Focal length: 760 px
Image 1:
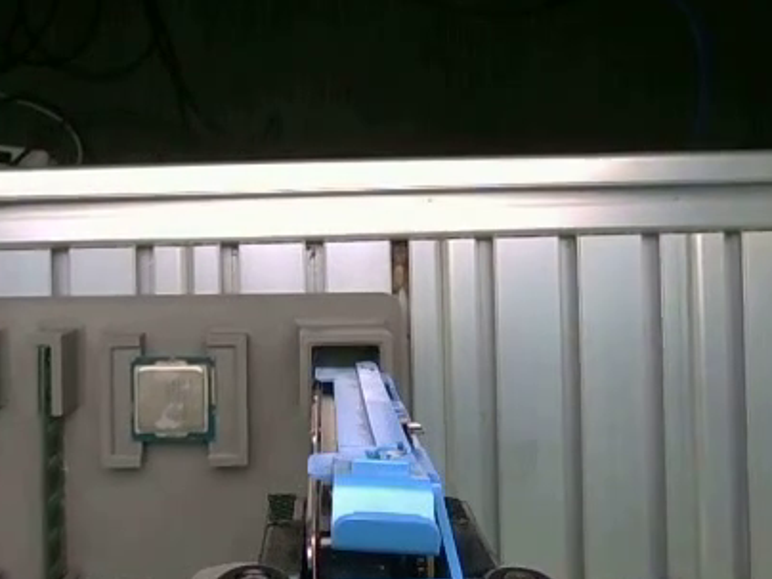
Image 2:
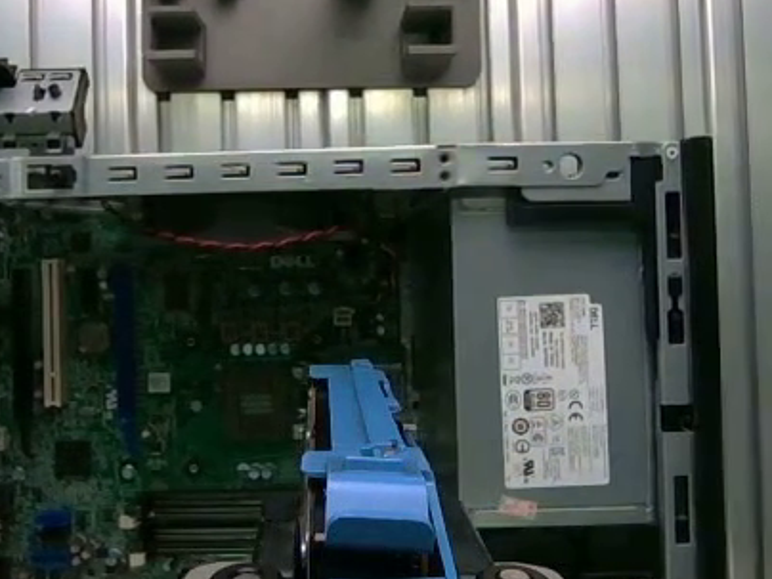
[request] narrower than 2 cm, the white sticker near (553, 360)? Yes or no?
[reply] no
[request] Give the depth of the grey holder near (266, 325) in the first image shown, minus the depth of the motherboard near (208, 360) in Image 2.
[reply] -10.1 cm
